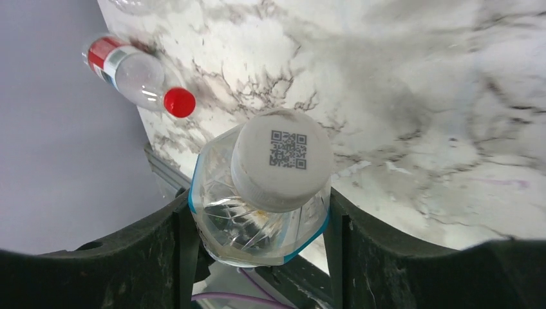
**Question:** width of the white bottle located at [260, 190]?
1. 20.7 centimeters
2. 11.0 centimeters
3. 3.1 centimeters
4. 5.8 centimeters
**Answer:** 4. 5.8 centimeters

